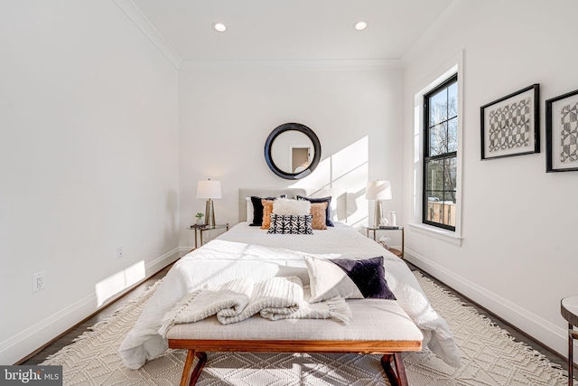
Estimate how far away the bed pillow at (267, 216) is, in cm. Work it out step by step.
Edges: (267, 199), (264, 229)
True size ≈ 38.1 cm
Size in the image = sqrt((267 - 264)^2 + (229 - 199)^2) = 30 px
Focal length ≈ 280 px
Depth = focal length * true size / size in the image = 280 * 38.1 / 30 = 355.6 cm
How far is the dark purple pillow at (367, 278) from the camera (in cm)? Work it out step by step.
Edges: (330, 260), (396, 300)
True size ≈ 46.6 cm
Size in the image = sqrt((396 - 330)^2 + (300 - 260)^2) = 77 px
Depth = focal length * true size / size in the image = 280 * 46.6 / 77 = 169.5 cm
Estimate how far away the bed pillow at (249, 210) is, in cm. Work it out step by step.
Edges: (249, 196), (250, 224)
True size ≈ 38.7 cm
Size in the image = sqrt((250 - 249)^2 + (224 - 196)^2) = 28 px
Depth = focal length * true size / size in the image = 280 * 38.7 / 28 = 387.0 cm
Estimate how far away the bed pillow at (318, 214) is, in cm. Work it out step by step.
Edges: (318, 202), (318, 230)
True size ≈ 33.3 cm
Size in the image = 230 - 202 = 28 px
Depth = focal length * true size / size in the image = 280 * 33.3 / 28 = 333.0 cm
